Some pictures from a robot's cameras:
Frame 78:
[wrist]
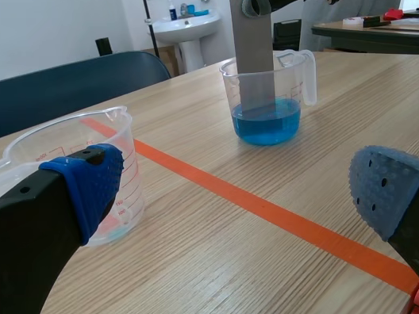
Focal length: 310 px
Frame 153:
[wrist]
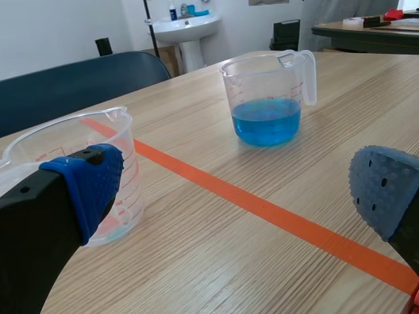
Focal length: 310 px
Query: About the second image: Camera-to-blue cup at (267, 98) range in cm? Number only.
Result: 31.5
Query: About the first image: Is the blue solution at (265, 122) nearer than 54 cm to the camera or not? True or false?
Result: true
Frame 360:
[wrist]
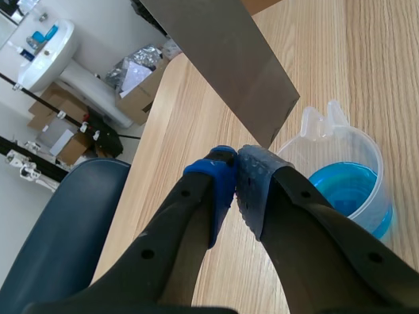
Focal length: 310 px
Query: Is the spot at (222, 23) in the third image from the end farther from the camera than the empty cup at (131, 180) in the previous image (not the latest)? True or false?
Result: true
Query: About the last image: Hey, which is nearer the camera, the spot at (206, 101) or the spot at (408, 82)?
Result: spot at (408, 82)
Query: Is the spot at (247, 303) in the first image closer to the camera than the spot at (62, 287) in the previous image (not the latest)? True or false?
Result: true
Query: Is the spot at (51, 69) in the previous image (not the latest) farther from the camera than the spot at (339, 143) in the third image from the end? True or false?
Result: true
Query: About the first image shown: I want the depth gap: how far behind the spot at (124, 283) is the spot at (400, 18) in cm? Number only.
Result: 71.8
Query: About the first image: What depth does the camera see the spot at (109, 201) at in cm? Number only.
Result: 11.5
